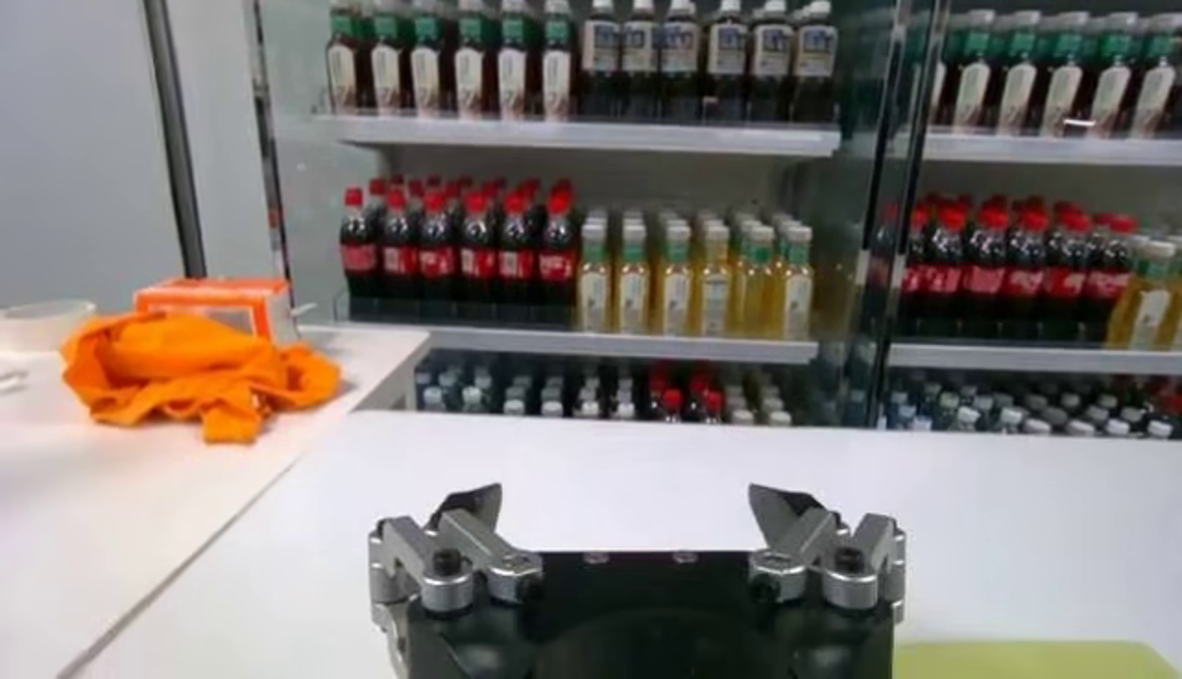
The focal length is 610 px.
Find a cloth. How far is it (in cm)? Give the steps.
Position in the image: (170, 364)
Endpoints: (61, 353), (324, 400)
Apparent size = √((324 − 61)² + (400 − 353)²) = 267 px
Real size ≈ 24.9 cm
Depth = focal length × real size / apparent size = 610 × 24.9 / 267 = 56.9 cm
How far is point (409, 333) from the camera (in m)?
0.858
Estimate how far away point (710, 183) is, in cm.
132.2
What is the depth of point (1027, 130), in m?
1.019
